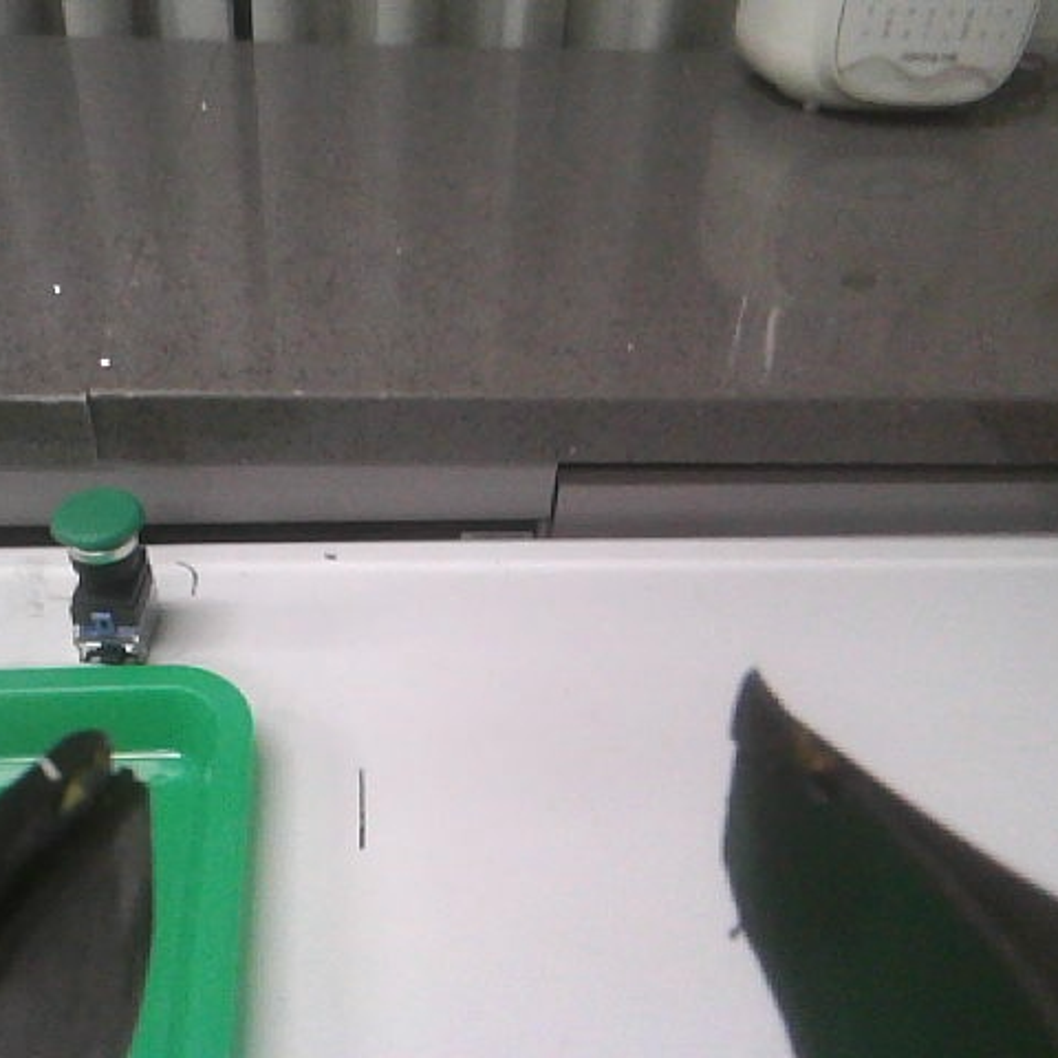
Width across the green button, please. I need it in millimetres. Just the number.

37

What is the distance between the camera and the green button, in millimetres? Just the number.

461

